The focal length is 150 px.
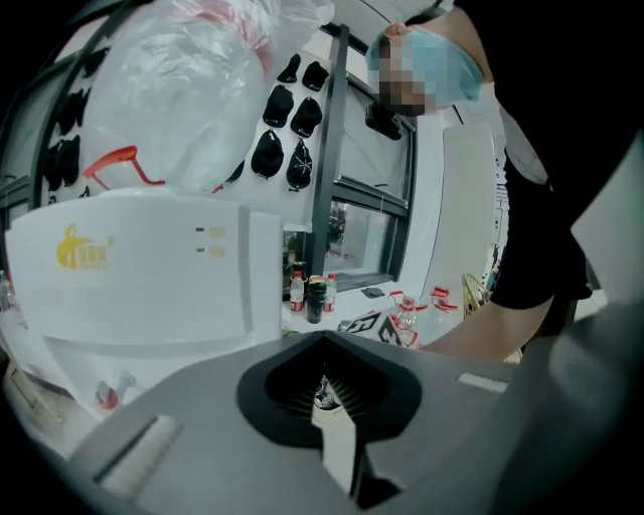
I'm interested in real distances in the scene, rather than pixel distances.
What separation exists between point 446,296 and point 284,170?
121.9 cm

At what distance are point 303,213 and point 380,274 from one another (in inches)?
36.67

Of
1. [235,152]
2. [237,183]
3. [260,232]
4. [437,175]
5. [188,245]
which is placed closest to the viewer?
[188,245]

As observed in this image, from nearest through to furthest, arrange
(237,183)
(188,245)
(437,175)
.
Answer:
1. (188,245)
2. (237,183)
3. (437,175)

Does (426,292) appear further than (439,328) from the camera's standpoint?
Yes

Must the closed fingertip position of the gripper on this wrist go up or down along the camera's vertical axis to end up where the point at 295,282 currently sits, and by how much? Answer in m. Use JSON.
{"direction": "down", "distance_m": 0.066}

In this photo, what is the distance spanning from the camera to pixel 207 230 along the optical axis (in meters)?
0.08

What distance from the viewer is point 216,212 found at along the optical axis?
0.08 meters

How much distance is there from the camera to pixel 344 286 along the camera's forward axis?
104.4 cm

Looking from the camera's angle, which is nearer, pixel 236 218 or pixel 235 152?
pixel 236 218

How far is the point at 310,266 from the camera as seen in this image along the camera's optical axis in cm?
82.0

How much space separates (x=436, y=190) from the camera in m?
1.00

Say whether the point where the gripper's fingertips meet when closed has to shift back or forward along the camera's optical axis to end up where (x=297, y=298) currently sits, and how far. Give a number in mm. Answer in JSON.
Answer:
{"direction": "forward", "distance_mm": 580}

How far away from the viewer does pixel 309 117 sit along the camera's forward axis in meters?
0.61

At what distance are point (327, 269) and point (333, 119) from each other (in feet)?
3.03

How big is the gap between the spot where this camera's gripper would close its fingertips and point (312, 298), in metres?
0.55

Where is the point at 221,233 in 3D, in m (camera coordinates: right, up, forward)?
(-0.062, 0.014, 0.085)

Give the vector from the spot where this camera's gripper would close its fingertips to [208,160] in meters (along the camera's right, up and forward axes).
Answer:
(-0.137, 0.165, 0.024)

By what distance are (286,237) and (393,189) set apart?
932 millimetres

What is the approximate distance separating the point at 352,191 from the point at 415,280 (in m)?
0.95

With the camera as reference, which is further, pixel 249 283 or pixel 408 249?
pixel 408 249

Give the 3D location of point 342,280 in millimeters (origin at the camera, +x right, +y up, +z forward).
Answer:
(155, -171, 1071)

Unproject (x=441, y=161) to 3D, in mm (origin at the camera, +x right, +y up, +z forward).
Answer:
(987, 782, 927)

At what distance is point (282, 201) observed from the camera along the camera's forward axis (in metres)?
0.74

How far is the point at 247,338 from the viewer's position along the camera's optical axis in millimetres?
111

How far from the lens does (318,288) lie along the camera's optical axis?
64.6 centimetres

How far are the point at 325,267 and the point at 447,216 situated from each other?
1.03 metres
